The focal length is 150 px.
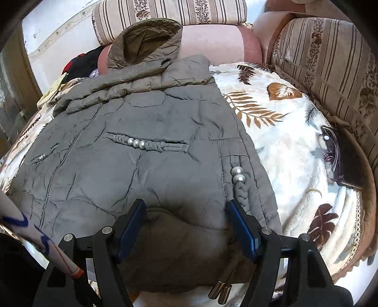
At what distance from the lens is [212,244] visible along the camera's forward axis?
0.327ft

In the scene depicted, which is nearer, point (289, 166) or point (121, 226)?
point (121, 226)

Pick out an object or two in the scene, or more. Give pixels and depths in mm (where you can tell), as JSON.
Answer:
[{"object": "pink bolster", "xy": [212, 45], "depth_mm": 475}, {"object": "striped cushion", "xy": [170, 11]}, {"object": "grey quilted jacket", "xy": [146, 165], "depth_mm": 162}]

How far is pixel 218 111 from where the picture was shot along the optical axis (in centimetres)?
20.0

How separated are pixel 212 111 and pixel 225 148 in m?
0.076

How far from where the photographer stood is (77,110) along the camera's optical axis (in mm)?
292

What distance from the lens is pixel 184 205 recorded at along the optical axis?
12.2 cm

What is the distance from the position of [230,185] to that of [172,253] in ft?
0.258

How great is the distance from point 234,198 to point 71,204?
0.178 m

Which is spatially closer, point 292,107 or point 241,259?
point 241,259

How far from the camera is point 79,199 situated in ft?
0.433

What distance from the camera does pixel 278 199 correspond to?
0.139 m

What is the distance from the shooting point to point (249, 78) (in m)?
0.373

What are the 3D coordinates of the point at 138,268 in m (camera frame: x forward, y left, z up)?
(0.090, 0.039, -0.086)

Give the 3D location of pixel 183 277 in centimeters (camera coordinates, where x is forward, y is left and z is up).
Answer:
(8.5, 0.2, -8.7)

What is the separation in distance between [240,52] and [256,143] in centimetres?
56.7

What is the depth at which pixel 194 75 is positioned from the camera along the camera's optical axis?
0.963 ft

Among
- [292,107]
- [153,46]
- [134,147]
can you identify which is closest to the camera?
[134,147]
